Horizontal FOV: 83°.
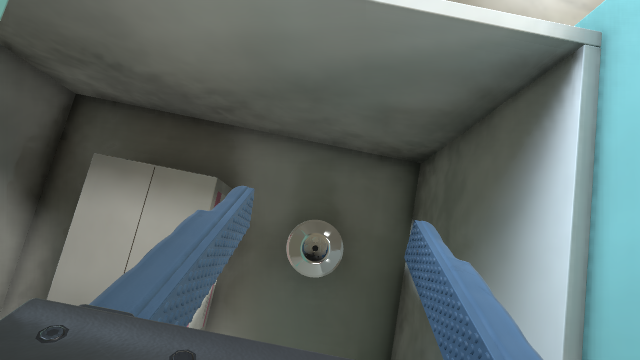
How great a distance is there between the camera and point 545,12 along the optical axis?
68.9 cm

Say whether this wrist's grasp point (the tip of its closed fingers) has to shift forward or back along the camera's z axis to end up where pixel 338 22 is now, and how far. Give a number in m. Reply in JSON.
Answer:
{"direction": "forward", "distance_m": 0.020}

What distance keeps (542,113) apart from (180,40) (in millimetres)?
268

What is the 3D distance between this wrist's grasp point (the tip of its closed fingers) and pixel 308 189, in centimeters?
27.7

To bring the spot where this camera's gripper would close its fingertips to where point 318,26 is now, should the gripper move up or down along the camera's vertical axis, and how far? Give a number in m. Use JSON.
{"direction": "up", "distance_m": 0.124}

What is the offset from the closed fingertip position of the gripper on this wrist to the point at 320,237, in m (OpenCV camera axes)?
(-0.006, 0.029, 0.133)

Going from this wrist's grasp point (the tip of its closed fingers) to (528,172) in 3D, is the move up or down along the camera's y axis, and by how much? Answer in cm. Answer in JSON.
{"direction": "up", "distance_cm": 2.9}

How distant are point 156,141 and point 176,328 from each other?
0.464 metres

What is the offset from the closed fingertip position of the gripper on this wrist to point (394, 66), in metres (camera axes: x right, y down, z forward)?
(0.048, -0.107, 0.058)

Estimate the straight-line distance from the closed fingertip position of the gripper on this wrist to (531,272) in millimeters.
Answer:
118

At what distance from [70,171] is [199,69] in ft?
0.895

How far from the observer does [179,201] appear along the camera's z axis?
365 mm

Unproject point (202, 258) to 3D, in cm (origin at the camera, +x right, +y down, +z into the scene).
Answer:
(-4.1, 2.7, 12.6)

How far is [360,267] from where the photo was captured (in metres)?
0.467

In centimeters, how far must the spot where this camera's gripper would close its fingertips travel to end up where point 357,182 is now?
28.4

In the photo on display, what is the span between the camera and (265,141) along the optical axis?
49.3cm

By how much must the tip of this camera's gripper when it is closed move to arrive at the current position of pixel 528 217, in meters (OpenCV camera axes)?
(0.121, -0.002, 0.014)

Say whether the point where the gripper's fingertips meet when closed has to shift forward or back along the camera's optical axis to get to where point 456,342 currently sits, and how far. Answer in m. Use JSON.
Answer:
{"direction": "back", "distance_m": 0.084}

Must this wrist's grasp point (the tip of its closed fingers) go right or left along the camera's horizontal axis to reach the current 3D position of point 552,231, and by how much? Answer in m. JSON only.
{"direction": "right", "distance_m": 0.120}

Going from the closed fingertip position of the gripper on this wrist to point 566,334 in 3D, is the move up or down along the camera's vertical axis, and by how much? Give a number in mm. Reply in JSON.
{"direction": "down", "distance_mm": 49}
